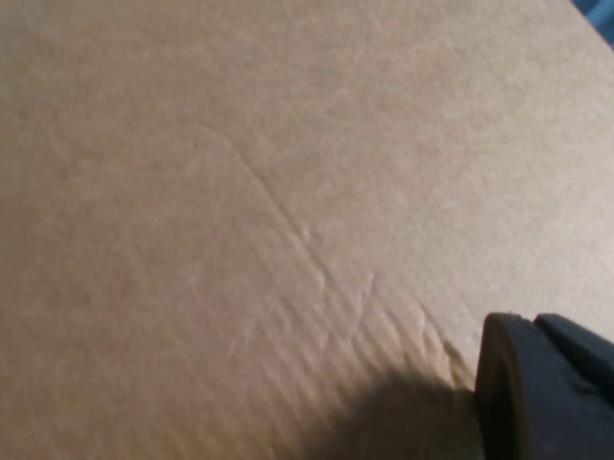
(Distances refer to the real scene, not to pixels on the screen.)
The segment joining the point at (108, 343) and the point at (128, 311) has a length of 0.2 in.
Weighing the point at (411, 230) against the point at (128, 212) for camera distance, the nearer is the point at (128, 212).
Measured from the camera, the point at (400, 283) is 4.5 in away.
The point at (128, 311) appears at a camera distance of 3.6 in.
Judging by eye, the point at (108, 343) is 3.5 in from the camera.
